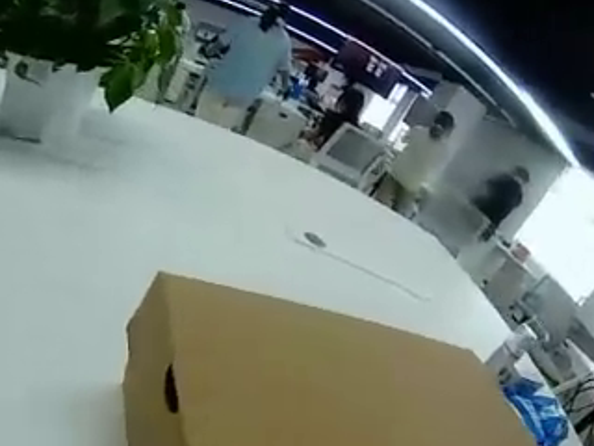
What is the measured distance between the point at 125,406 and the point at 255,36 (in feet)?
8.84

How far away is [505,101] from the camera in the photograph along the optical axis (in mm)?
4795

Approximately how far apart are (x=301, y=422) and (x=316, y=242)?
491 millimetres

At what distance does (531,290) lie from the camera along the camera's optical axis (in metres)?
3.77

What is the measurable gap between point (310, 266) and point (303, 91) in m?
4.73

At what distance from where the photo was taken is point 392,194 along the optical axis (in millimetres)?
3709

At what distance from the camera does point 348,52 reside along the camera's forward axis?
10.012 ft

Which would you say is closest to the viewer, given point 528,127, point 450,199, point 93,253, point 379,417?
point 379,417

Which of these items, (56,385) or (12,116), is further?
(12,116)

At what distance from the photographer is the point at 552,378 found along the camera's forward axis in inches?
90.67

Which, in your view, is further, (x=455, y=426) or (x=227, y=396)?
(x=455, y=426)

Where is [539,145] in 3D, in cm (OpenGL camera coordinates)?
(342.5, 137.6, -481.8)

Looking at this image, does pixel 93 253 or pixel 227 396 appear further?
pixel 93 253

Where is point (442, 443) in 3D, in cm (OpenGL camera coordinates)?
(7.7, -10.4, -16.4)

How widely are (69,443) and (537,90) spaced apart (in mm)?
5262

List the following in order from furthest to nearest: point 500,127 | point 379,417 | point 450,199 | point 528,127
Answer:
point 500,127
point 528,127
point 450,199
point 379,417

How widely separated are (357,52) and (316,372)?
131.07 inches

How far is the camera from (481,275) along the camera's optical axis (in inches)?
165.52

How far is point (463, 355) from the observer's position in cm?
26.3

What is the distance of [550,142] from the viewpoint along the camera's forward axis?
4.67m

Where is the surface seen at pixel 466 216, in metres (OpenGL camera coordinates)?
(1.210, 0.115, -2.649)

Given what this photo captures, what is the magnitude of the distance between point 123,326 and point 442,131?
3669 mm

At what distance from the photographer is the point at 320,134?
284.7 centimetres
